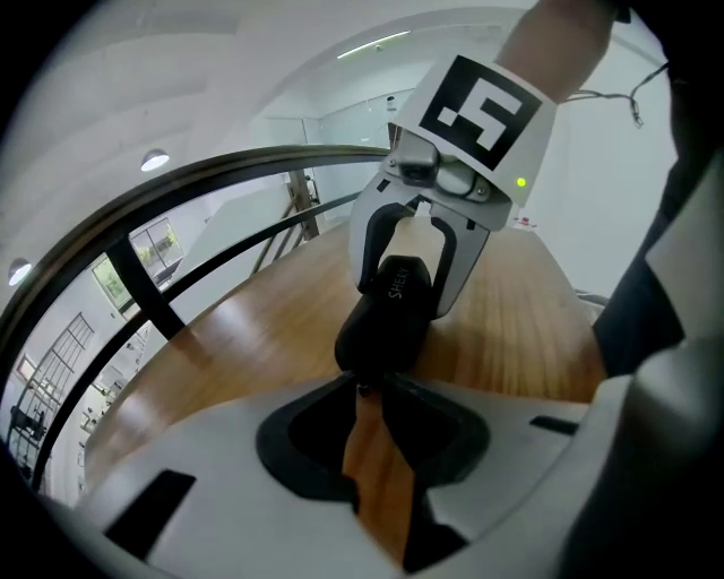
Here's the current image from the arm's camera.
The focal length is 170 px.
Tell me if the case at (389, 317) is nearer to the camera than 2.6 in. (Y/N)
N
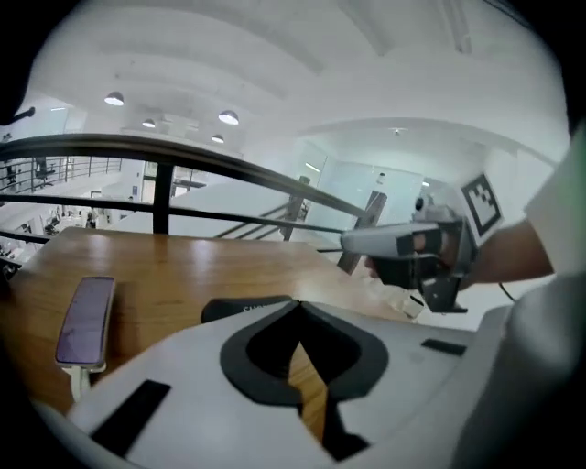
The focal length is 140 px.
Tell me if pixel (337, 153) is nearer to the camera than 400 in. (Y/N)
Y
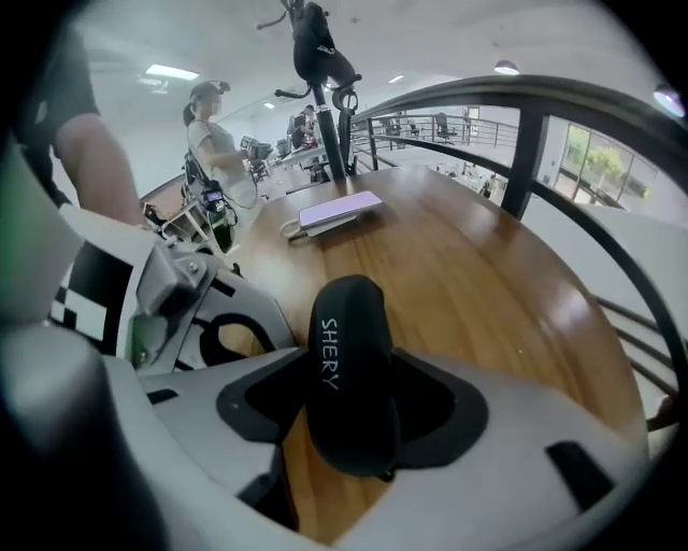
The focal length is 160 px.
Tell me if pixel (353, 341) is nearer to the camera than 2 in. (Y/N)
N
